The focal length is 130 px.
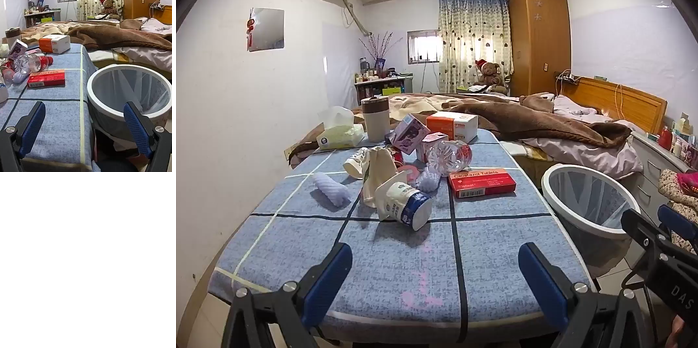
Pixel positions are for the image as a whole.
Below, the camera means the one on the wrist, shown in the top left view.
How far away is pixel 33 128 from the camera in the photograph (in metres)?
0.09

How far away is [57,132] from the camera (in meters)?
0.22

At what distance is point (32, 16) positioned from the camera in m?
2.32

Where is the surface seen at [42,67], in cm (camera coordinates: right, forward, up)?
(-13.9, 38.8, 5.8)

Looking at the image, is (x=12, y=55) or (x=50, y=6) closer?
(x=12, y=55)

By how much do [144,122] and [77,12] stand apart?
116.38 inches

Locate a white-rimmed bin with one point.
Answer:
(130,91)

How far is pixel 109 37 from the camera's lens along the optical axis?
80.9cm

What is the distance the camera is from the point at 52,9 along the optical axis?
88.46 inches

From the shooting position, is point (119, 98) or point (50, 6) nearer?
point (119, 98)

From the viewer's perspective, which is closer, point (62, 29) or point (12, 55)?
point (12, 55)

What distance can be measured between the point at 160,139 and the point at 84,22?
193.8 cm

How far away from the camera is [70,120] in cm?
24.3

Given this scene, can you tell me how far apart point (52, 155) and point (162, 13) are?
214.9 cm

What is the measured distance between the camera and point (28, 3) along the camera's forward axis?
2233 millimetres

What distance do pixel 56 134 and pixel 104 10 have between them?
280.9 centimetres

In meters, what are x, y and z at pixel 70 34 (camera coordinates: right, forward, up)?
(-0.122, 0.956, 0.404)

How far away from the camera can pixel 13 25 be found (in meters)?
1.90
